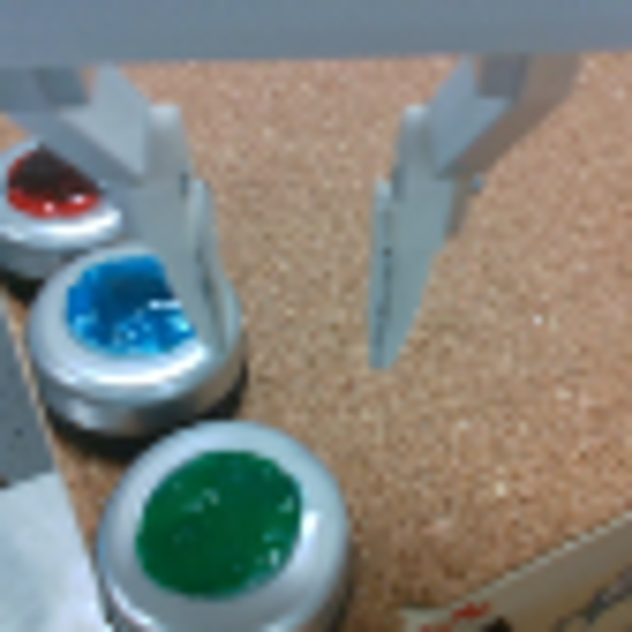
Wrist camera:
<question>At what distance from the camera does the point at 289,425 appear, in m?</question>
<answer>Roughly 0.276 m from the viewpoint.</answer>
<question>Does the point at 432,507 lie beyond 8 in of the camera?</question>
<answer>Yes</answer>
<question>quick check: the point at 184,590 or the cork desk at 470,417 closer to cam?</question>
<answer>It looks like the point at 184,590 is nearer.</answer>
